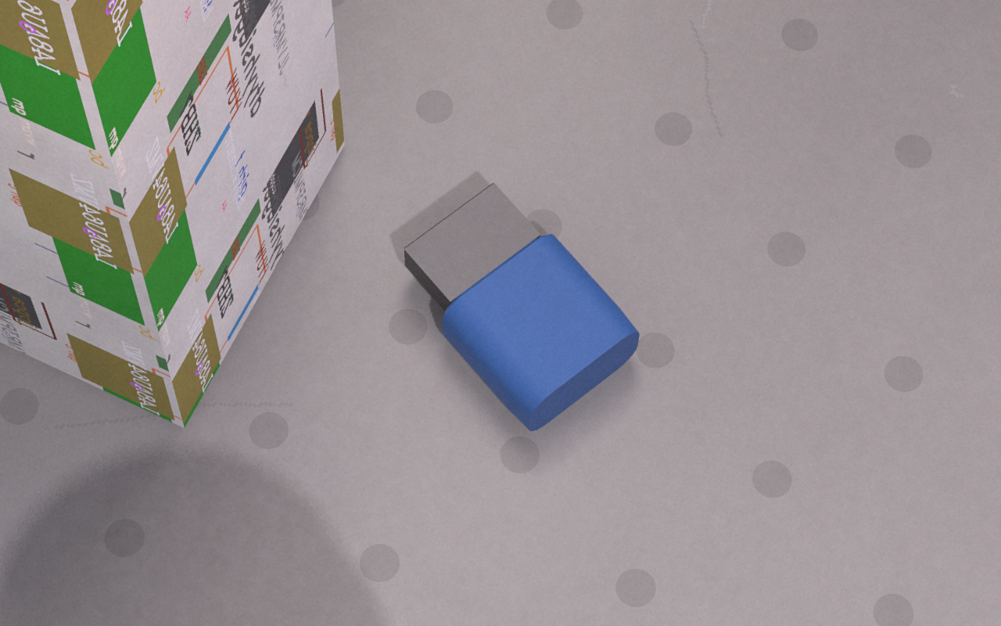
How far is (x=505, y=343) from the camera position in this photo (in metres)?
0.49

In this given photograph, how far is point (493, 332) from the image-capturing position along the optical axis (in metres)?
0.49

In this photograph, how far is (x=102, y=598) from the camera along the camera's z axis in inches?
19.06

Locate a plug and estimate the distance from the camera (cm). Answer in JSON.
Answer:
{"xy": [520, 307], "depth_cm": 49.1}

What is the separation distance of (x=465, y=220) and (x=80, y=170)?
111mm

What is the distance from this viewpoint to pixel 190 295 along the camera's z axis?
0.46m

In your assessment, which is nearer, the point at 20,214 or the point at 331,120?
the point at 20,214

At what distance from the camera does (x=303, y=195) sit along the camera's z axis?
50.5 cm

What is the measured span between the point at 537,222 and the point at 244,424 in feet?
0.22

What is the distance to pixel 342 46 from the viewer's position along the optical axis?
52.8 cm

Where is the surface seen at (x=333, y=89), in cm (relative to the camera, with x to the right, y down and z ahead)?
(-3.0, -4.1, 49.4)

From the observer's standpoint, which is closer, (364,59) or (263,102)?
(263,102)

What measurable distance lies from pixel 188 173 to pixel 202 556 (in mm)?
86

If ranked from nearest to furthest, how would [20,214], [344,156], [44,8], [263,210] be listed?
[44,8]
[20,214]
[263,210]
[344,156]

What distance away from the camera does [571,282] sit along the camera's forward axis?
1.617 feet

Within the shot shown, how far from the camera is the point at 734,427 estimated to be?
0.50 metres

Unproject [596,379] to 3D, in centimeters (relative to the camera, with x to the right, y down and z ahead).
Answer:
(1.8, 1.2, 49.7)

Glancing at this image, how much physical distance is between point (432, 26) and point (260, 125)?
8.0 centimetres
